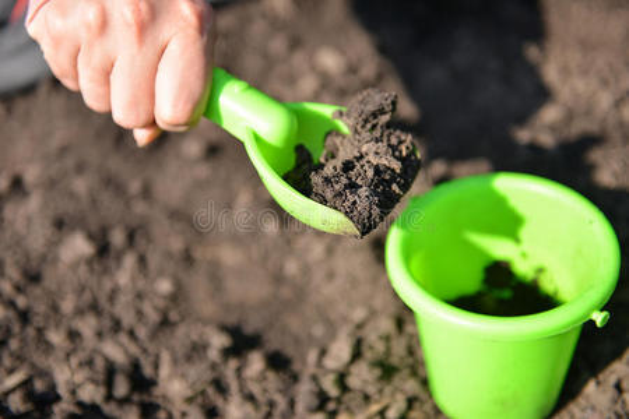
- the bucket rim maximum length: 102 mm.
